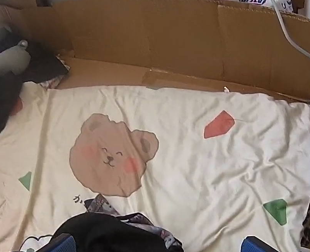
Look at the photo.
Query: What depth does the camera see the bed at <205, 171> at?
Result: From the lens, the bed at <205, 171> is about 0.559 m away.
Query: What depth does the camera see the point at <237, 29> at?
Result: From the lens, the point at <237, 29> is about 0.598 m away.
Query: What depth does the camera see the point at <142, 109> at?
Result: From the lens, the point at <142, 109> is about 0.699 m away.
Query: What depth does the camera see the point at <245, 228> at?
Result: From the lens, the point at <245, 228> is about 0.467 m away.
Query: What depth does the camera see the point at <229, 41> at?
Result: From the lens, the point at <229, 41> is about 0.635 m away.
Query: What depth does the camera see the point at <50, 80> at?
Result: From the lens, the point at <50, 80> is about 0.858 m away.
